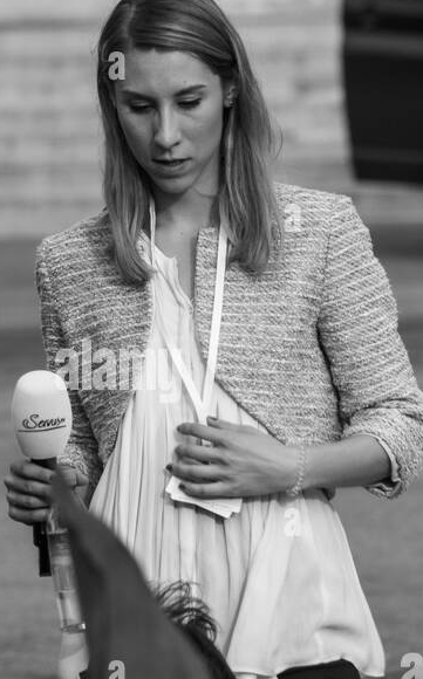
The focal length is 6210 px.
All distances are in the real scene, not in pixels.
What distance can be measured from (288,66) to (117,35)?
3659cm

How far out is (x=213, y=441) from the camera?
7.25 metres

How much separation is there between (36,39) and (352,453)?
1508 inches

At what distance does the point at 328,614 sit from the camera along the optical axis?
24.4 feet

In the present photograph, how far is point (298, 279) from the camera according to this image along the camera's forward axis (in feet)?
24.6

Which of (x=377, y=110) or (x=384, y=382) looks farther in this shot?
(x=377, y=110)

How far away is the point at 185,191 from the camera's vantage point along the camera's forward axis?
7.55m

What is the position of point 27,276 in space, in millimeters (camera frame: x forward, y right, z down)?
(31153, -923, -315)

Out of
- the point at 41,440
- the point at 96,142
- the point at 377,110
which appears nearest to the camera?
the point at 41,440

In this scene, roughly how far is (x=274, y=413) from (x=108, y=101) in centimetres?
45

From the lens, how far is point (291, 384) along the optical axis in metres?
7.49

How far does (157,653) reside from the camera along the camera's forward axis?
145 inches

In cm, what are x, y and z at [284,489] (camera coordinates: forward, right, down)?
(733, 9, 18)

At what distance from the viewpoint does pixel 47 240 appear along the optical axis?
803cm

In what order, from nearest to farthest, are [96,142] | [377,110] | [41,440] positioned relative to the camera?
[41,440] → [377,110] → [96,142]

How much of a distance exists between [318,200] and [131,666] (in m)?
3.95

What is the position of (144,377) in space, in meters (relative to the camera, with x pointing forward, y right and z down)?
(7.54, -0.08, 0.05)

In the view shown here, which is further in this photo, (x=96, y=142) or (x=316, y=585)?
(x=96, y=142)

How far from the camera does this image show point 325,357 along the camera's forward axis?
7628 millimetres

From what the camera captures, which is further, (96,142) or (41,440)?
(96,142)

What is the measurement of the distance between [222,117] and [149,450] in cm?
42

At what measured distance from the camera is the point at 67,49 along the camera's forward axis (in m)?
44.9

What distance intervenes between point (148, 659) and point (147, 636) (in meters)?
0.01
